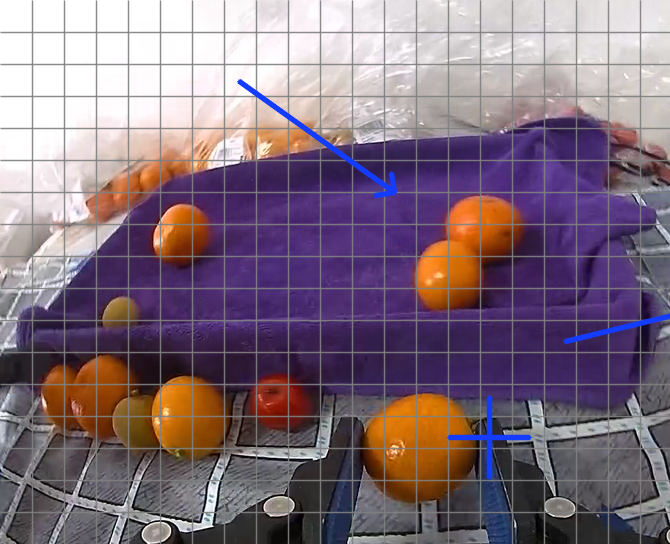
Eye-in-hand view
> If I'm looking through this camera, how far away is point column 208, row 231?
Its depth is about 11 inches.
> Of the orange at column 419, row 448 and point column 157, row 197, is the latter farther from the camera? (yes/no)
Yes.
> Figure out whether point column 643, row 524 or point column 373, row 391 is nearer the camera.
It looks like point column 643, row 524 is nearer.
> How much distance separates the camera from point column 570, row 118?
Looks like 10 inches.
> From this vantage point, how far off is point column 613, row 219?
The depth is 6 inches.
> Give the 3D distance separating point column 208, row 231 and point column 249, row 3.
Close to 10 inches.
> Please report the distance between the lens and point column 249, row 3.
Maybe 13 inches.
